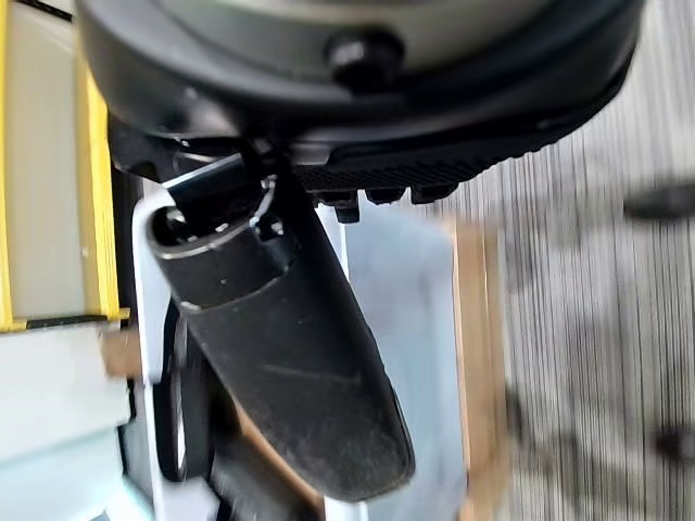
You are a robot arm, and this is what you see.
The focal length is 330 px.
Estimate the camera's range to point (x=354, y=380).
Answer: approx. 7.1 cm
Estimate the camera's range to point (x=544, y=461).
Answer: approx. 58.7 cm
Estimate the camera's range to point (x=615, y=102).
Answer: approx. 50.4 cm
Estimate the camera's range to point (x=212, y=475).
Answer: approx. 45.2 cm
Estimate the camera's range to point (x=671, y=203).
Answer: approx. 46.4 cm
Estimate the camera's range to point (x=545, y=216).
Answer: approx. 57.3 cm
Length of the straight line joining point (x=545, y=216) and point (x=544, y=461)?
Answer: approx. 43.8 cm
